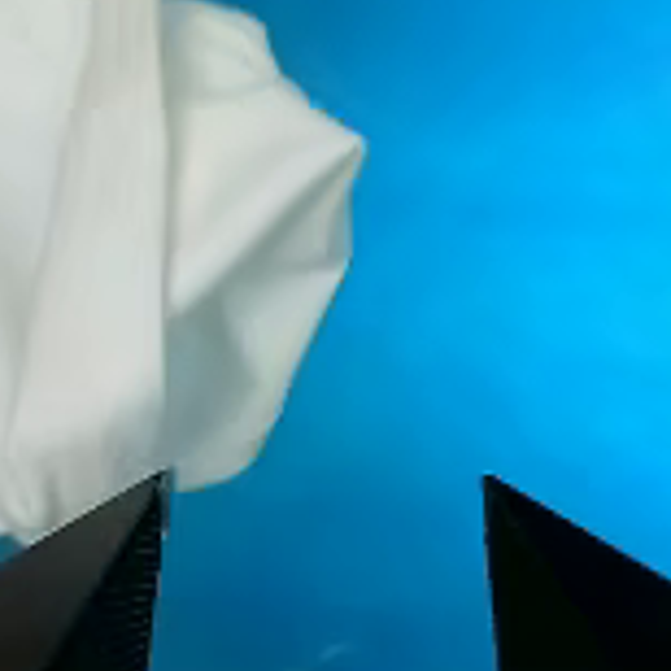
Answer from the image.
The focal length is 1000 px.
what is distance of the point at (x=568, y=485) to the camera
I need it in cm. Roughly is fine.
Approx. 25 centimetres.
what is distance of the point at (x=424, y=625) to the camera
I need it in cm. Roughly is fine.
Approx. 27 centimetres.
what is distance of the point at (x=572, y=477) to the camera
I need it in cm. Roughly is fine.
Approx. 25 centimetres.
